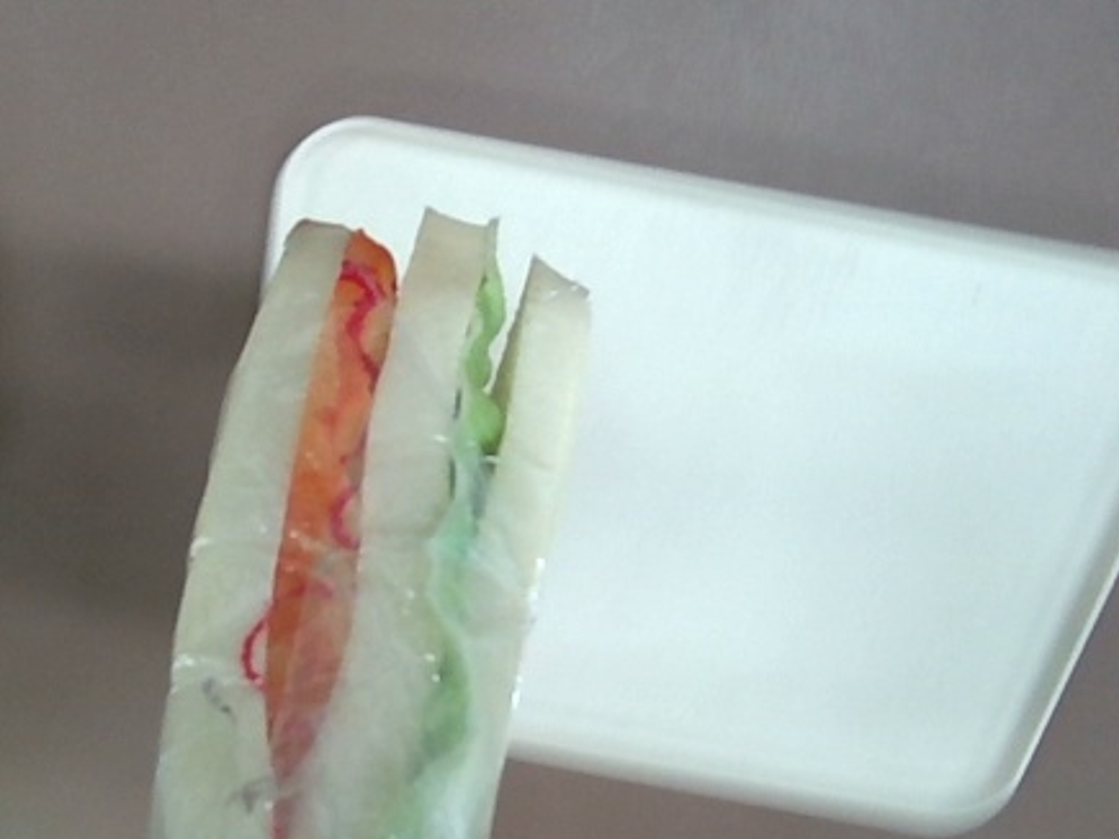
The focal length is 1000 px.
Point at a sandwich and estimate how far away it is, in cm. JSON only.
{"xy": [363, 654], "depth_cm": 10.5}
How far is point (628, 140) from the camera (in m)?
0.38
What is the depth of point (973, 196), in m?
0.38
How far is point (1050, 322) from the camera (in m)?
0.39
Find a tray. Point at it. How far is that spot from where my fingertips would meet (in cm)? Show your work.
Where the fingertips would meet: pixel (347, 830), depth ≈ 16.3 cm
Tray: pixel (827, 523), depth ≈ 42.8 cm
Forward = object depth - fingertip depth = 42.8 - 16.3 = 26.5 cm
Right of the fingertips ≈ 18.7 cm
Down from the fingertips ≈ -4.7 cm
Distance = √(forward² + right² + down²) = √(26.5² + 18.7² + (-4.7)²) = 32.8 cm
